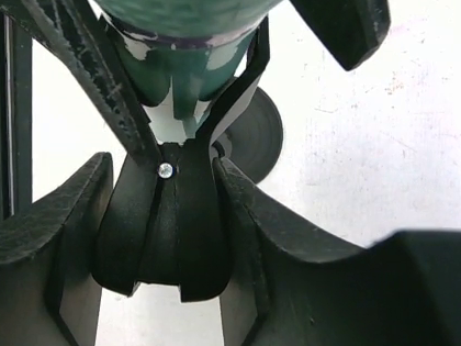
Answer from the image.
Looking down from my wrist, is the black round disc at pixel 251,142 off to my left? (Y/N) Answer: N
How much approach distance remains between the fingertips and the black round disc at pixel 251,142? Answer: 6.0 inches
